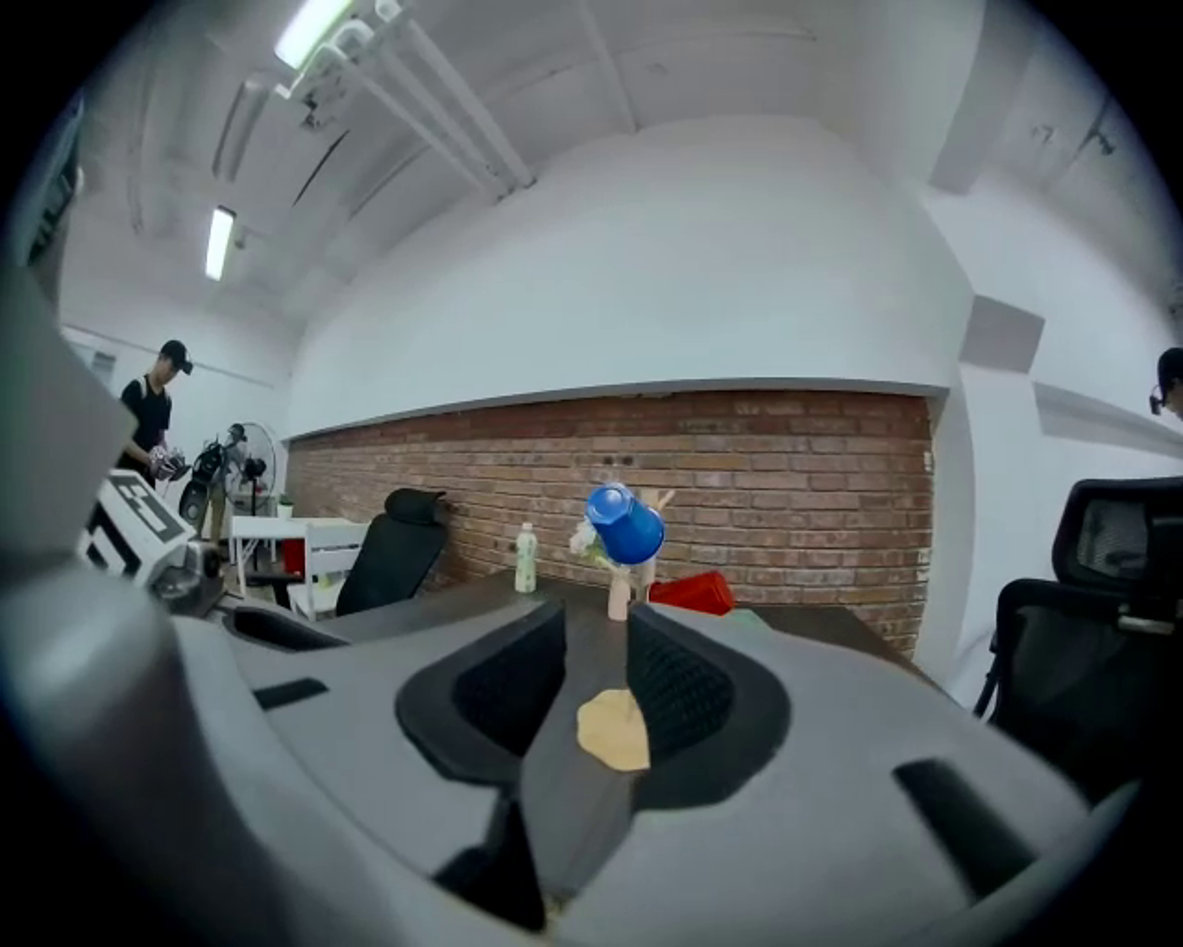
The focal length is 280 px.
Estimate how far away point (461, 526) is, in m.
1.209
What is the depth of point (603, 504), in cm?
25.9
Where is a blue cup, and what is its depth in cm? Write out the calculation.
Position in the image: (631, 528)
Edges: (604, 543), (643, 503)
Apparent size = √((643 - 604)² + (543 - 503)²) = 56 px
True size ≈ 5.4 cm
Distance from the camera = focal length · true size / apparent size = 280 · 5.4 / 56 = 27.0 cm
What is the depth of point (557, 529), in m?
1.023
